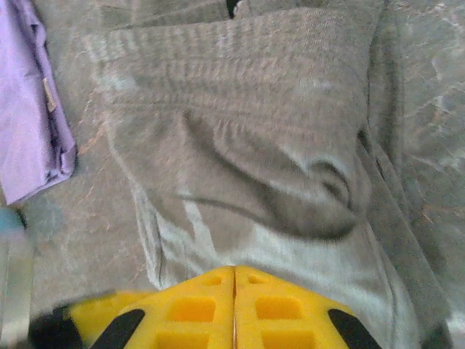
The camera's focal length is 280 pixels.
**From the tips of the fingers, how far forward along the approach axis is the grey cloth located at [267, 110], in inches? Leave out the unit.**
2.3

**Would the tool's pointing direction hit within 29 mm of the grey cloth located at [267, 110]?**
no

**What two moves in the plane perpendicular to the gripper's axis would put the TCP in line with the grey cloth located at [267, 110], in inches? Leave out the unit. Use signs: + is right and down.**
0.5, -1.6

